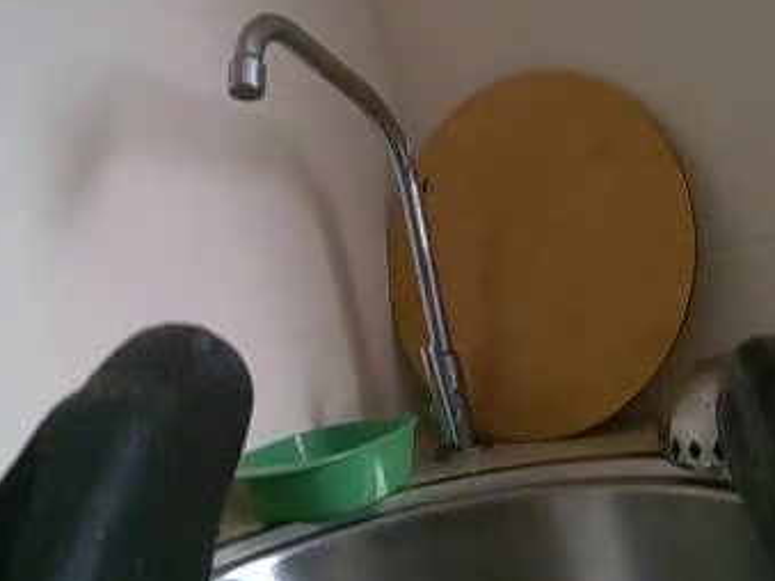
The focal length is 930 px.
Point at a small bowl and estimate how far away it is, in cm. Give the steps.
Location: (325, 472)
Edges: (247, 493), (411, 451)
Apparent span = √((411 - 247)² + (493 - 451)²) = 169 px
Real span ≈ 11.3 cm
Distance = focal length × real span / apparent span = 930 × 11.3 / 169 = 62.2 cm
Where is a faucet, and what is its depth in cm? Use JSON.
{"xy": [266, 30], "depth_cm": 55.4}
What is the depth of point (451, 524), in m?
0.58
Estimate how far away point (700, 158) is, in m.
0.64
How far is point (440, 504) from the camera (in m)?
0.60
